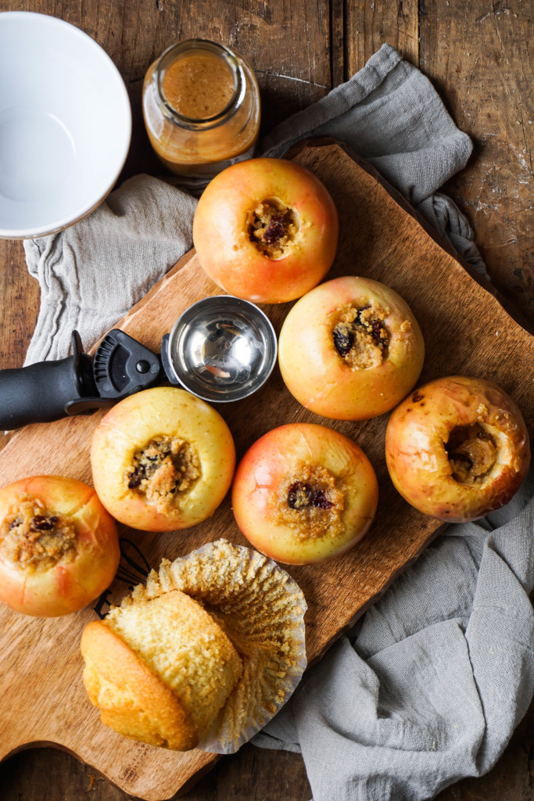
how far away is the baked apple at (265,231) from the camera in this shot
The baked apple at (265,231) sits about 397 mm away.
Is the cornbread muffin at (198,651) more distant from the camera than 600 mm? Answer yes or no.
No
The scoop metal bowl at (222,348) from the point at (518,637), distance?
Straight line: 233 mm.
